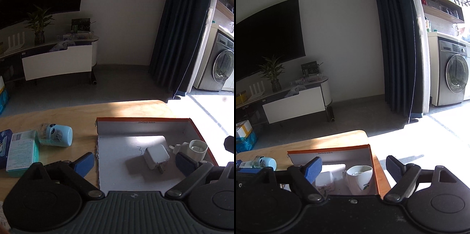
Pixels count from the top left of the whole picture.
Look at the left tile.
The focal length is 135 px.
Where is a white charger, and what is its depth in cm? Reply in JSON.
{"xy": [156, 157], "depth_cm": 24.2}
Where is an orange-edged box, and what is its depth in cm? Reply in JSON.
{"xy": [143, 120], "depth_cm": 29.5}
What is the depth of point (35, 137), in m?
0.224
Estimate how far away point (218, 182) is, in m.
0.060
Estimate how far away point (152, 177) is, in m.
0.237
